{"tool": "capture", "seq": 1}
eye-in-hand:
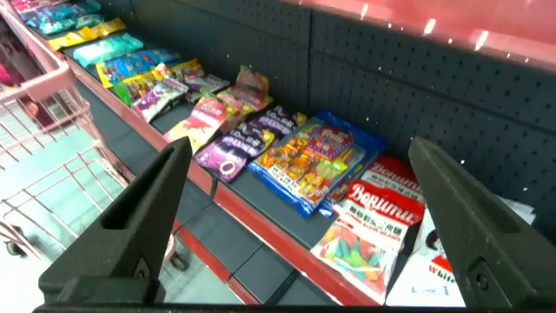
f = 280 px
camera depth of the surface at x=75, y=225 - 110.2 cm
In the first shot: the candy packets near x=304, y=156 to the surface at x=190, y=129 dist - 28.3 cm
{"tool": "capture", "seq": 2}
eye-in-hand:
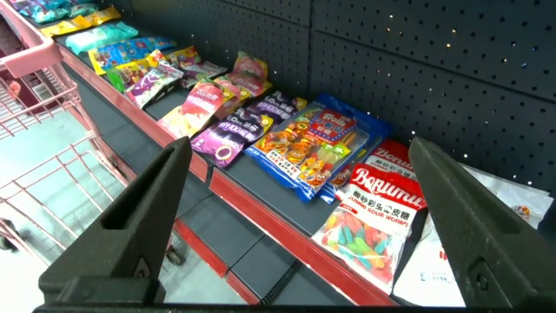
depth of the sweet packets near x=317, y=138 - 53.9 cm
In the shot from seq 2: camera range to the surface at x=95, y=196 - 114.6 cm
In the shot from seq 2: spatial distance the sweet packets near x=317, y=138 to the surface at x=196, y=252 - 57.4 cm
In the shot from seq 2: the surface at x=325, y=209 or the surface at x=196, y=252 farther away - the surface at x=196, y=252
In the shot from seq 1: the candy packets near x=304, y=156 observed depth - 56.7 cm
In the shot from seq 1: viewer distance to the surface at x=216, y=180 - 58.1 cm
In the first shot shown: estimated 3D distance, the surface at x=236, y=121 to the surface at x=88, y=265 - 63.0 cm
